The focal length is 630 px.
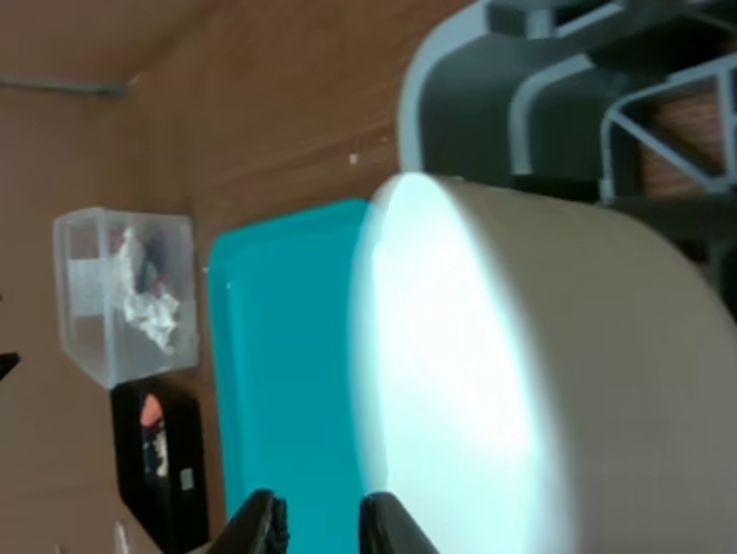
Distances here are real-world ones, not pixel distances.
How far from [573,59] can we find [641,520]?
133 mm

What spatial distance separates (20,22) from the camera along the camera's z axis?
25.16 inches

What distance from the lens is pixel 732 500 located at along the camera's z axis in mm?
126

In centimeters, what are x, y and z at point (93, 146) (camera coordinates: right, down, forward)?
(-44.5, -21.2, 98.9)

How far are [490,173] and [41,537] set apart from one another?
1050mm

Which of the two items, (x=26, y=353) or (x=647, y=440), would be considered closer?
(x=647, y=440)

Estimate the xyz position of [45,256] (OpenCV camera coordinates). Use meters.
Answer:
(-0.511, -0.032, 0.954)

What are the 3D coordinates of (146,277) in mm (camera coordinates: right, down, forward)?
(-232, 1, 639)

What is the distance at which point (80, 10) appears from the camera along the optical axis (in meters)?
0.609

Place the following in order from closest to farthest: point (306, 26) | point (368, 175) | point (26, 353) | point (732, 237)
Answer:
point (732, 237) → point (368, 175) → point (306, 26) → point (26, 353)

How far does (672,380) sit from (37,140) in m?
1.022

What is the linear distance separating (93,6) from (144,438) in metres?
0.572

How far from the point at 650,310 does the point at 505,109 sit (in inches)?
3.92

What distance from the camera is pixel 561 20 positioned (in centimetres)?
17.3

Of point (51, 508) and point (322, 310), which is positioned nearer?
point (322, 310)

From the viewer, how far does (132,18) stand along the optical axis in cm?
62.8

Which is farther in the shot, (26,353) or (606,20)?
(26,353)

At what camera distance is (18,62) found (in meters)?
0.780

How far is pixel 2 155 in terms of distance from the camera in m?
0.915

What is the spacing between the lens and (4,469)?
929 millimetres

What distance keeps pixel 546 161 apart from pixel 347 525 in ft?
0.993

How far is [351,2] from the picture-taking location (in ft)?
1.285

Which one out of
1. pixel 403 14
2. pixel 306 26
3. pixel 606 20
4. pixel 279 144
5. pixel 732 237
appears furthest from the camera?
pixel 279 144
